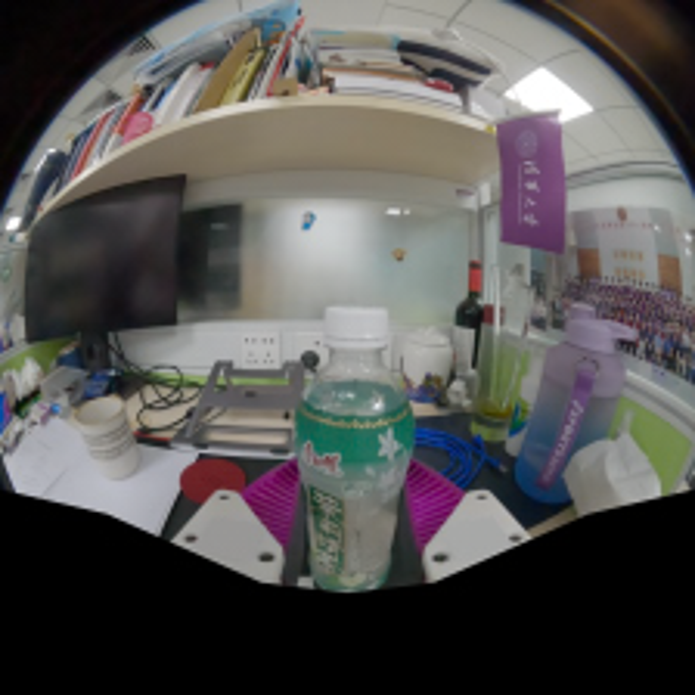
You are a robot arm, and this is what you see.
When you look at this picture and think about how far things are from the camera, which would you say is nearer, the spot at <420, 442> or the spot at <435, 507>?
A. the spot at <420, 442>
B. the spot at <435, 507>
B. the spot at <435, 507>

When you look at this picture and think about how far things are from the camera, which would you say is nearer, the spot at <386, 420> or the spot at <290, 237>?
A. the spot at <290, 237>
B. the spot at <386, 420>
B. the spot at <386, 420>

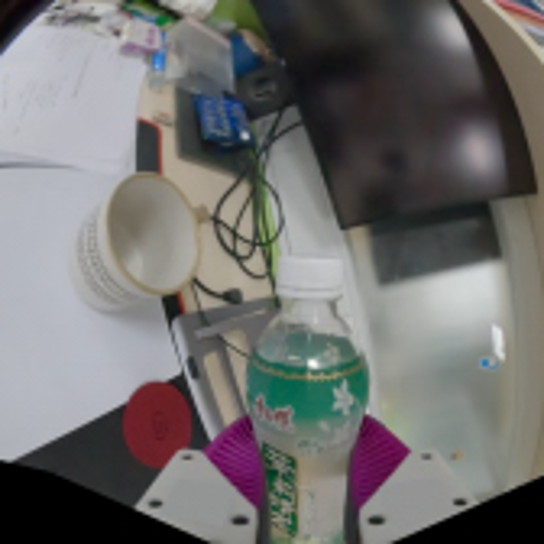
When you look at this picture and think about how far things are from the camera, which would you say is nearer, the spot at <451, 234> or the spot at <270, 231>?
A. the spot at <270, 231>
B. the spot at <451, 234>
B. the spot at <451, 234>

When you look at this picture and think about how far things are from the camera, which would you say is nearer, the spot at <212, 247> or the spot at <273, 254>?
A. the spot at <212, 247>
B. the spot at <273, 254>
A. the spot at <212, 247>

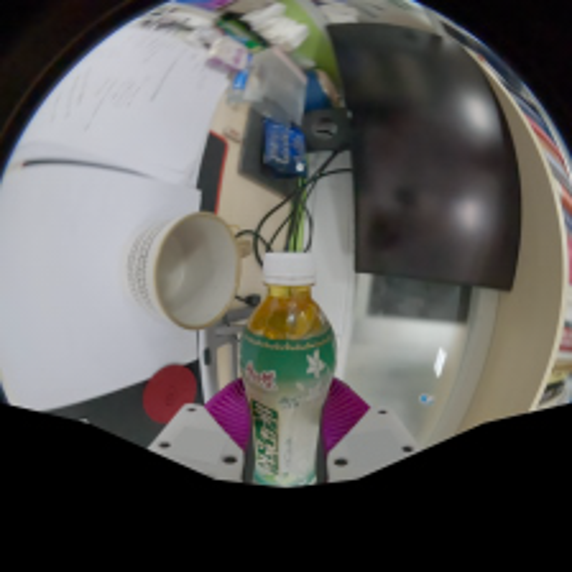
When you look at this picture and think about how far things are from the camera, which would you say is nearer, the spot at <233, 100> or the spot at <118, 279>?
A. the spot at <233, 100>
B. the spot at <118, 279>
B. the spot at <118, 279>

When you look at this picture and think about how far things are from the camera, which would you say is nearer, the spot at <287, 320> or the spot at <103, 312>?
A. the spot at <287, 320>
B. the spot at <103, 312>
A. the spot at <287, 320>

